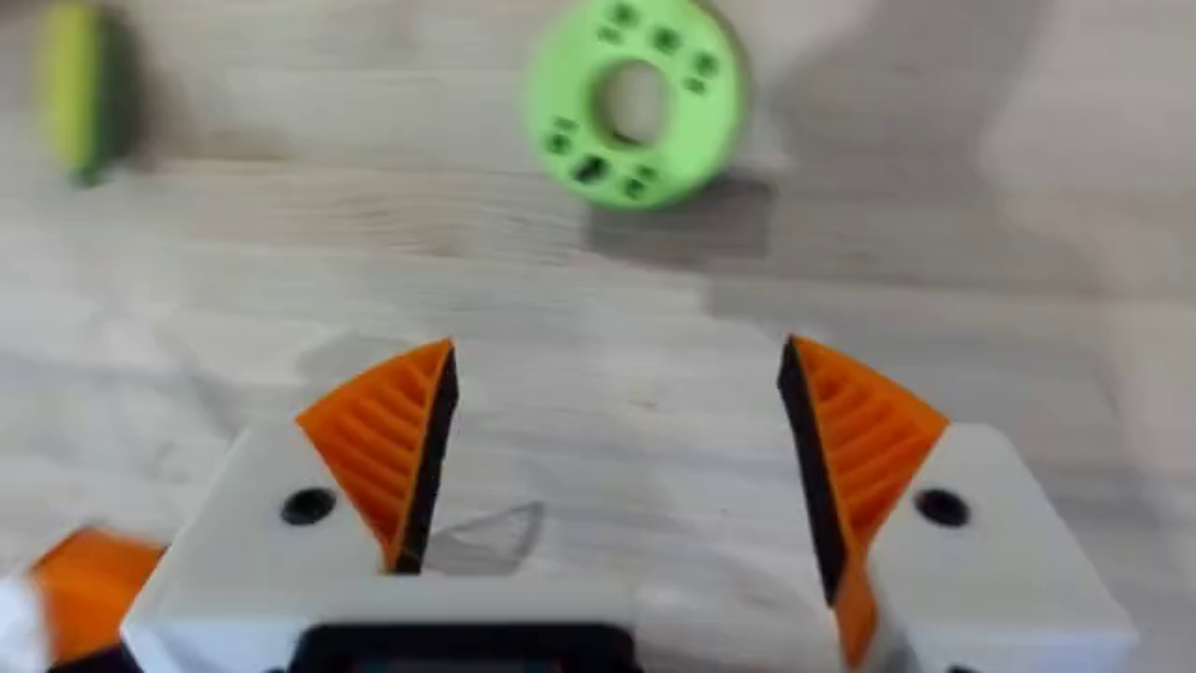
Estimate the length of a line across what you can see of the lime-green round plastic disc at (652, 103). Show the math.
Actual size ≈ 9.0 cm
Opposite edges: (527, 103), (742, 103)
Size in the image = 742 - 527 = 215 px
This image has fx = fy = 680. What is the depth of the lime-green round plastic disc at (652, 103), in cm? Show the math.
Distance from the camera = focal length * actual size / size in the image = 680 * 9.0 / 215 = 28.5 cm
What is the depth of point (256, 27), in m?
0.335
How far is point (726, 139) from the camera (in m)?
0.274
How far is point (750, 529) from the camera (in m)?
0.372
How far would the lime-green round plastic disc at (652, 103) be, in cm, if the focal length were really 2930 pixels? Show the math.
Distance from the camera = focal length * actual size / size in the image = 2930 * 9.0 / 215 = 122.7 cm
